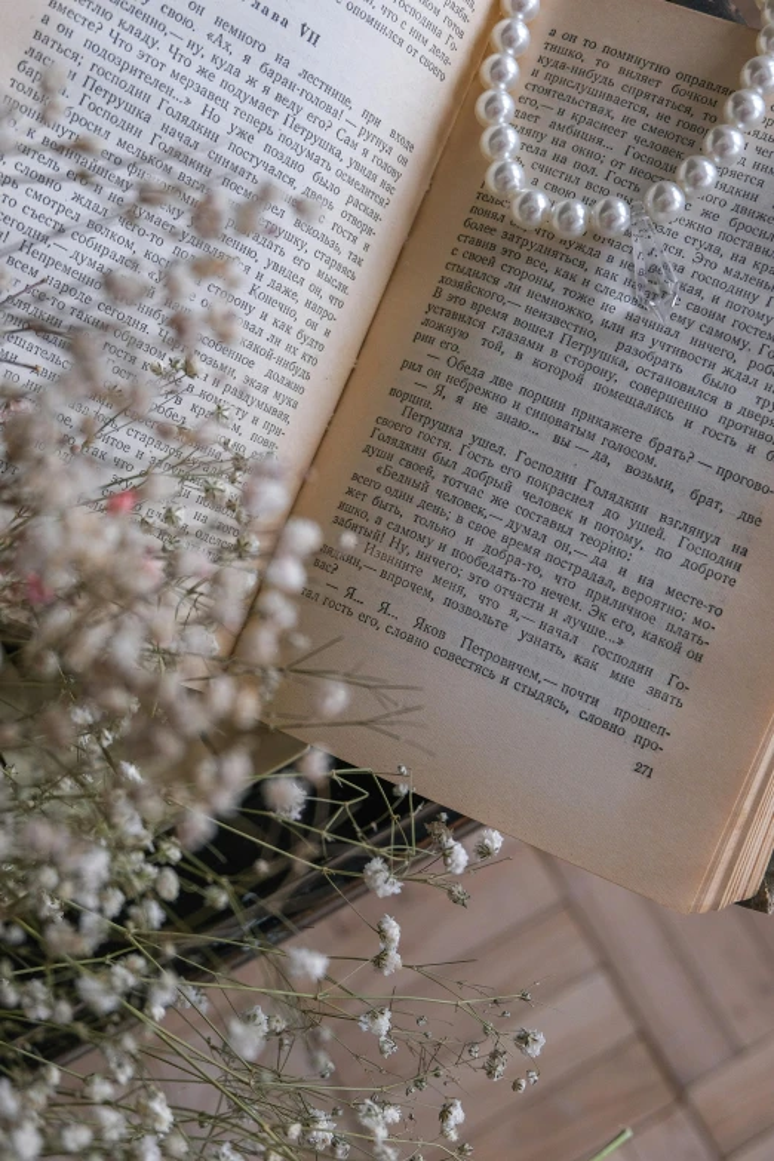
- how big is the clear crystal pendant at [651, 267] lengthwise
In cm, please. A rough figure will do. Return JSON.
- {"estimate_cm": 3}
